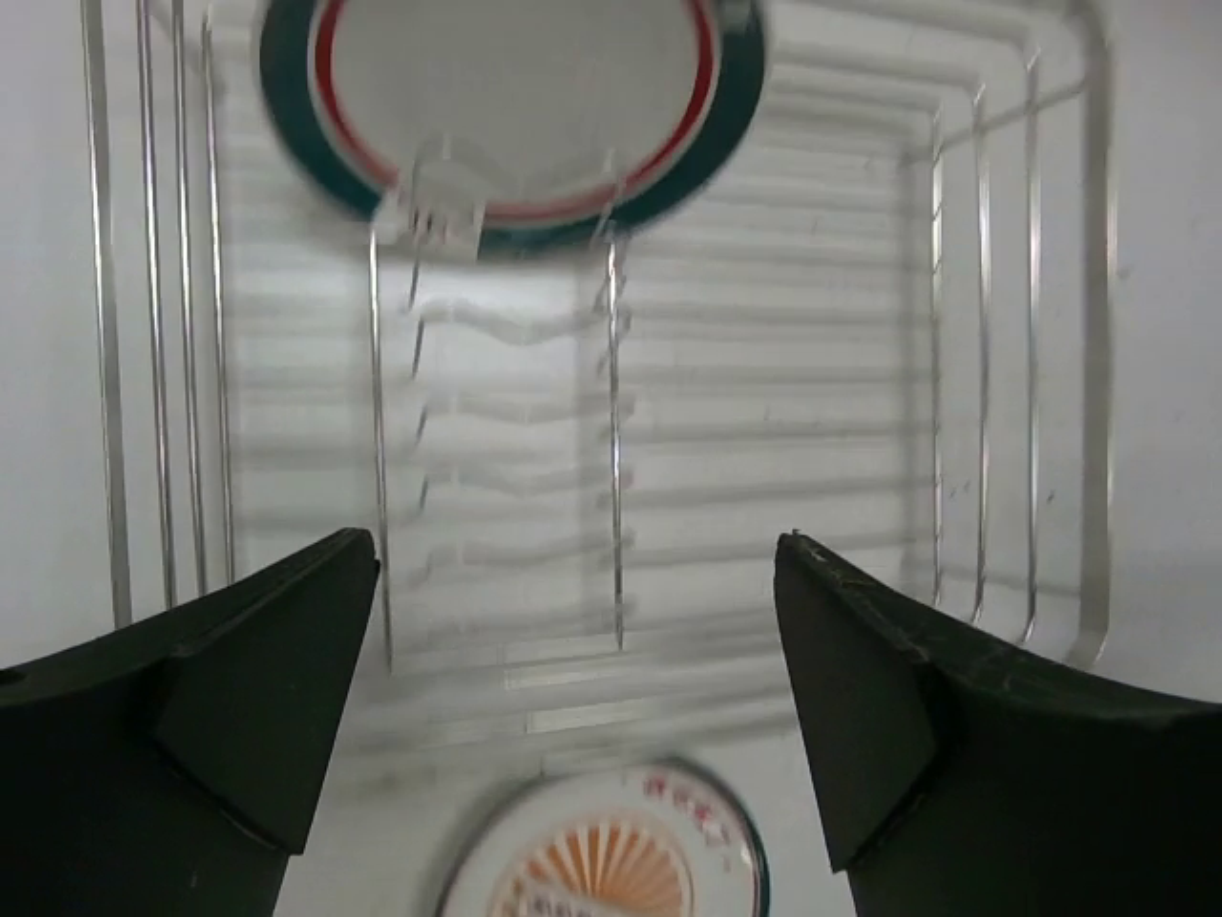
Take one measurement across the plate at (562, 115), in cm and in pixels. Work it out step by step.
Physical size ≈ 18.3 cm
Edge pixels: (273, 127), (747, 127)
Size in the image = 747 - 273 = 474 px
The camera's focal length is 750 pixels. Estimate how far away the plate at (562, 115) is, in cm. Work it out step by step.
Depth = focal length × physical size / size in the image = 750 × 18.3 / 474 = 29.0 cm
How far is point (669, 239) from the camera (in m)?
0.390
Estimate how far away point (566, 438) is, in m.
0.377
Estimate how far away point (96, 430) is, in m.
0.315
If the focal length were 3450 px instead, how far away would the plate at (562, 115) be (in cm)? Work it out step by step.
Depth = focal length × physical size / size in the image = 3450 × 18.3 / 474 = 133.2 cm
